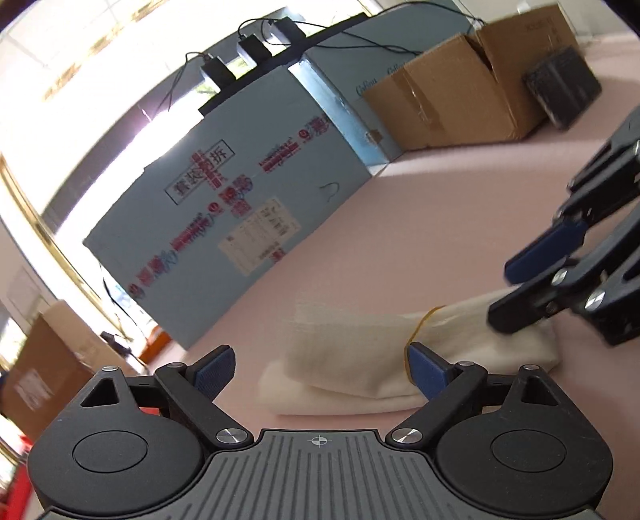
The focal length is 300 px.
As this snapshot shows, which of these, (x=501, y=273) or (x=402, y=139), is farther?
(x=402, y=139)

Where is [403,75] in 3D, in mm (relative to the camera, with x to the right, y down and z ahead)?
(119, -289, 346)

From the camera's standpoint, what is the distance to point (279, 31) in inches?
17.42

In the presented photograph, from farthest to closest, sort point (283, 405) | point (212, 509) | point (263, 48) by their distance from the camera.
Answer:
point (263, 48) > point (283, 405) > point (212, 509)

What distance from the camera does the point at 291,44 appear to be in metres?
0.46

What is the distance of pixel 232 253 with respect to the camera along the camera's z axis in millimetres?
499

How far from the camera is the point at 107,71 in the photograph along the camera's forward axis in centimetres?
184.1

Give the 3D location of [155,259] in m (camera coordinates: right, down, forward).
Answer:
(-0.283, -0.029, 0.456)

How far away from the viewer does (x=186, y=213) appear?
460 mm

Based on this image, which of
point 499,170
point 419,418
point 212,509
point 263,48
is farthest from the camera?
point 263,48

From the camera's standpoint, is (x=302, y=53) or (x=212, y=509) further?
(x=302, y=53)

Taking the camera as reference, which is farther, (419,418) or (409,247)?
(409,247)

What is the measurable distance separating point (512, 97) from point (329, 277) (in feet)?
1.00

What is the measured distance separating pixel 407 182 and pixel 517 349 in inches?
13.56

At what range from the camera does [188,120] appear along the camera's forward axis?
3.05 metres

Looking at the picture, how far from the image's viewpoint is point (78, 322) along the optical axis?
0.54m

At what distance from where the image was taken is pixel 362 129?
1.754 ft

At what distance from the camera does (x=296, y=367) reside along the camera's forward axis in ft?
0.56

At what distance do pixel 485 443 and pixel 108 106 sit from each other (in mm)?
3871

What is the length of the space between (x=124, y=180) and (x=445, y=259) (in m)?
3.23

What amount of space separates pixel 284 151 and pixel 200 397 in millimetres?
483

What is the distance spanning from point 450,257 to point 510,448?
0.20 metres

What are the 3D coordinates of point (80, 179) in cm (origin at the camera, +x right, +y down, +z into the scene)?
(-227.1, -91.7, 203.0)
